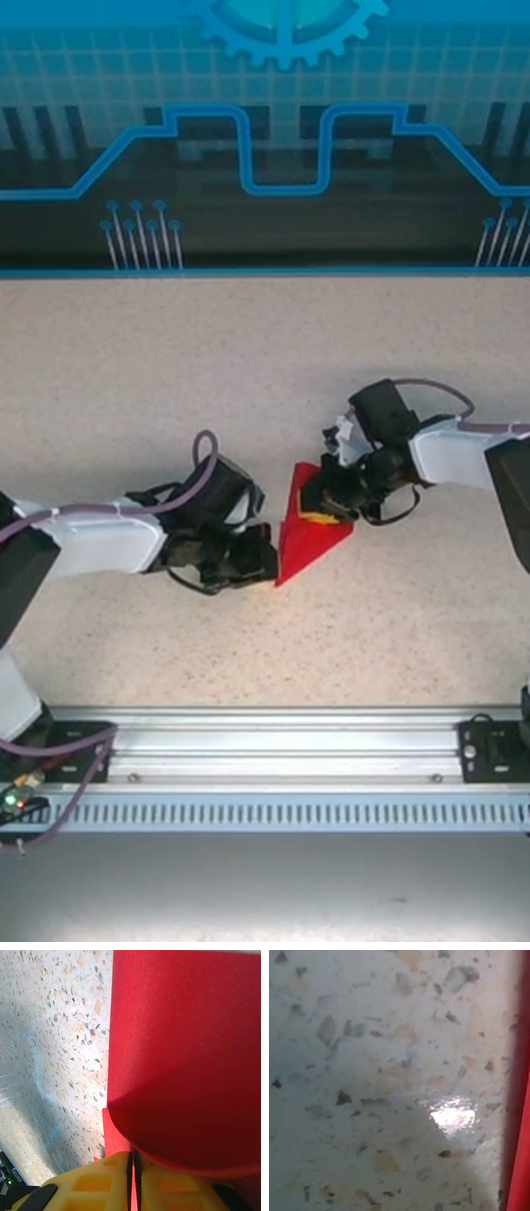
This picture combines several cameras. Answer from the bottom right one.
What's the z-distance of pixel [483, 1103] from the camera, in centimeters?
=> 8.0 centimeters
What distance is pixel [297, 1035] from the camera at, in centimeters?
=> 6.5 centimeters
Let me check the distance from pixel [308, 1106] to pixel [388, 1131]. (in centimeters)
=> 1.3 centimeters
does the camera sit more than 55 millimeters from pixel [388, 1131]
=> yes
